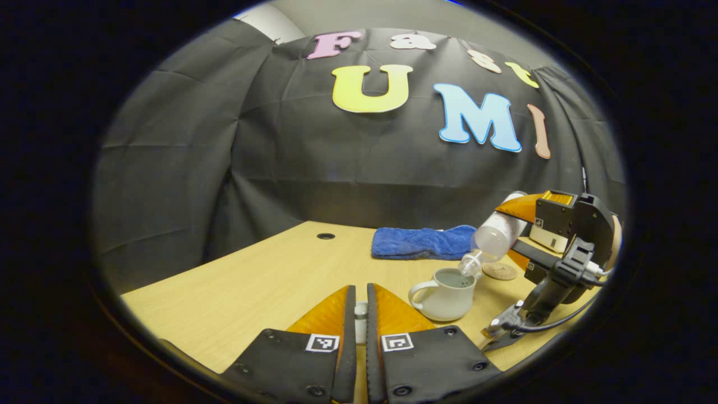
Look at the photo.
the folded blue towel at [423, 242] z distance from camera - 41.7 centimeters.
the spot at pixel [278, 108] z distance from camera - 62.9 centimeters.
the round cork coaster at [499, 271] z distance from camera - 28.4 centimeters.
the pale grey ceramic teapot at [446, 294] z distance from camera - 17.6 centimeters.
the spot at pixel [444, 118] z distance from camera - 56.3 centimeters.
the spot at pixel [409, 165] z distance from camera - 60.1 centimeters.
